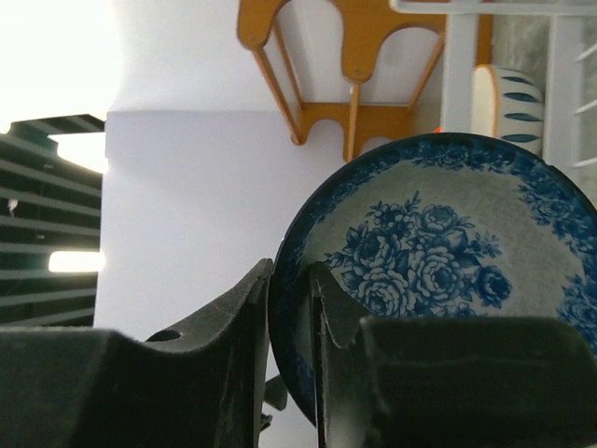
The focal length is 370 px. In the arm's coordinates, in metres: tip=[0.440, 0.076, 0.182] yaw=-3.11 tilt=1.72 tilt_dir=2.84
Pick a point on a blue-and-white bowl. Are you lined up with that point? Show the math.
Blue-and-white bowl: pixel (440, 224)
Going straight down, the gripper lands at: (358, 268)
Gap right in the image ≈ 0.019 m
Gap up in the image ≈ -0.014 m (measured parallel to the ground, though from here the point appears above the landing spot)
Image right, in the arm's axes = (cos(yaw), sin(yaw)) = (cos(-3.11), sin(-3.11)) = (-1.000, -0.032)
Image up, in the arm's axes = (-sin(yaw), cos(yaw)) = (0.032, -1.000)
Move = gap right · image right + gap up · image up = 0.019 · (-1.000, -0.032) + (-0.014) · (0.032, -1.000) = (-0.019, 0.013) m
New position = tip + move = (0.440, 0.076) + (-0.019, 0.013) = (0.421, 0.089) m
Length of the move = √((-0.019)² + 0.013²) = 0.023 m
Lined up (within 0.02 m)? 0.023 ≥ 0.02, so no
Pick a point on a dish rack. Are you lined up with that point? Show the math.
Dish rack: pixel (569, 51)
Going straight down, the gripper lands at: (358, 268)
Gap right in the image ≈ 0.099 m
Gap up in the image ≈ -0.070 m (measured parallel to the ground, though from here the point appears above the landing spot)
Image right, in the arm's axes = (cos(yaw), sin(yaw)) = (cos(-3.11), sin(-3.11)) = (-1.000, -0.032)
Image up, in the arm's axes = (-sin(yaw), cos(yaw)) = (0.032, -1.000)
Move = gap right · image right + gap up · image up = 0.099 · (-1.000, -0.032) + (-0.070) · (0.032, -1.000) = (-0.101, 0.067) m
New position = tip + move = (0.440, 0.076) + (-0.101, 0.067) = (0.339, 0.143) m
Length of the move = √((-0.101)² + 0.067²) = 0.121 m
Lined up (within 0.02 m)? 0.121 ≥ 0.02, so no
